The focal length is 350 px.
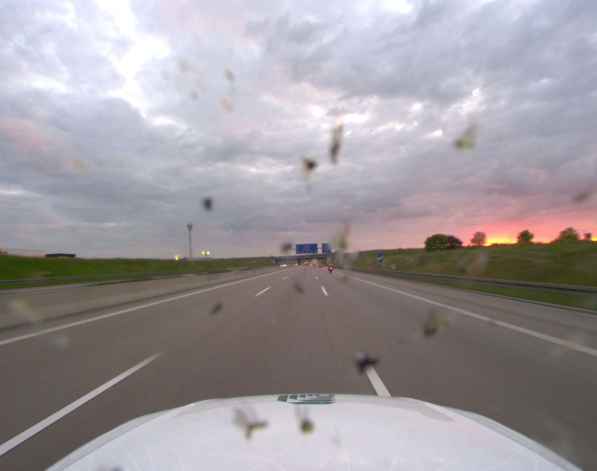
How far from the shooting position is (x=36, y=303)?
9718 mm

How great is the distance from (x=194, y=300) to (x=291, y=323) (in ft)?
24.6

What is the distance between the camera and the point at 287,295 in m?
16.4

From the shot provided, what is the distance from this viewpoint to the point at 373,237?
46552 mm

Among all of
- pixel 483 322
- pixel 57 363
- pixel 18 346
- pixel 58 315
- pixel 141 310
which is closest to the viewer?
pixel 57 363

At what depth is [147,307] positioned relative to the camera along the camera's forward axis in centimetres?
1275

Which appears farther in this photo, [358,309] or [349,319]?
[358,309]

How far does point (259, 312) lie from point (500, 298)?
9.88 meters

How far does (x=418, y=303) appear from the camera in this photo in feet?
41.8

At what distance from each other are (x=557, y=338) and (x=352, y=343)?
3958mm

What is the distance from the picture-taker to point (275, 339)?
696cm

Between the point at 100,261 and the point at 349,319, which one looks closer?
the point at 349,319

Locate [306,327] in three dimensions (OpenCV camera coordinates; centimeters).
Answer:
(18, 217, 819)

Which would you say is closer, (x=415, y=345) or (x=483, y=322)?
(x=415, y=345)

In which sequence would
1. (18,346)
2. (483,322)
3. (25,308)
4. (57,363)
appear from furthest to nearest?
(25,308) > (483,322) > (18,346) > (57,363)

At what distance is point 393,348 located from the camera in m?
6.03

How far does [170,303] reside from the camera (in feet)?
45.4

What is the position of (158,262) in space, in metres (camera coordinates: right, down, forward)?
(-29.75, 5.88, 74.78)

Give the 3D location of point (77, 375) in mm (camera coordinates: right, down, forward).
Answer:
(-3083, 1930, 4801)

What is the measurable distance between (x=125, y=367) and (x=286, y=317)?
5218 millimetres

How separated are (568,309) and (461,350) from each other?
290 inches

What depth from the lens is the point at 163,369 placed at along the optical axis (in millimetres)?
4974

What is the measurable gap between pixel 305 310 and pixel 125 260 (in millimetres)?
59545
